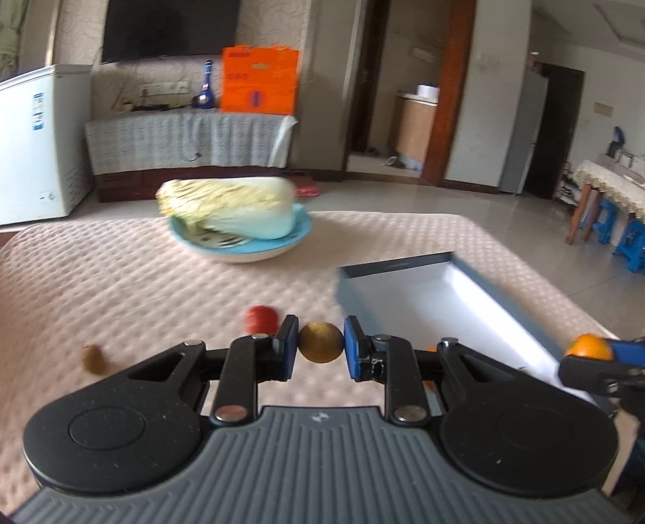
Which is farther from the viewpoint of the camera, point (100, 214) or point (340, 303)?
point (100, 214)

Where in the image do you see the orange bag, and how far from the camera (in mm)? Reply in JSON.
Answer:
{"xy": [261, 81], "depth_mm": 1384}

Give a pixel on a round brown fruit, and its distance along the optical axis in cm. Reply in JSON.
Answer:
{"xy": [320, 341], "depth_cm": 12.7}

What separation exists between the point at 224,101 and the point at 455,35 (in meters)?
2.093

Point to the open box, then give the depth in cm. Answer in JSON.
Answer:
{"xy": [402, 297], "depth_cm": 34.9}

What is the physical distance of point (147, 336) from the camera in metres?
0.249

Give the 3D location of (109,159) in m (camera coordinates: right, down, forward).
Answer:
(-1.215, -0.576, 1.348)

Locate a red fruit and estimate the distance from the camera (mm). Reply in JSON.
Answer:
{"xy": [261, 318], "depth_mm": 262}

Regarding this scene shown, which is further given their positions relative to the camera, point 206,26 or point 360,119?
point 360,119

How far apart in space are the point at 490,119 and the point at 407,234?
8.825 feet

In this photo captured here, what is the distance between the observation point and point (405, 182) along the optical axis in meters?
2.647

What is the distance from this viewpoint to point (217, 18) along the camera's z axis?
134.3 centimetres

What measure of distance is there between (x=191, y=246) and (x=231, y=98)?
1426mm

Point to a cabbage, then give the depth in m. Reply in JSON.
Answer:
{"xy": [226, 208], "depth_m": 0.375}

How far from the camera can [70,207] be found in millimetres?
1273

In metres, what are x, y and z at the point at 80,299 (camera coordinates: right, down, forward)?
(-0.276, 0.045, 0.263)

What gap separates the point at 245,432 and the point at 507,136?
3.382 metres

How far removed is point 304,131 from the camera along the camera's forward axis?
6.509 ft

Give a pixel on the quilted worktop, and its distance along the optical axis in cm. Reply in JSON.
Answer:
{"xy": [119, 282], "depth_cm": 30.2}

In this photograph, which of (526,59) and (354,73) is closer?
(354,73)

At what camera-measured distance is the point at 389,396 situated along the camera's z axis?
6.8 cm

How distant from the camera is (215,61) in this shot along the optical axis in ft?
5.040

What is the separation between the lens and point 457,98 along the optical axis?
214.3 cm
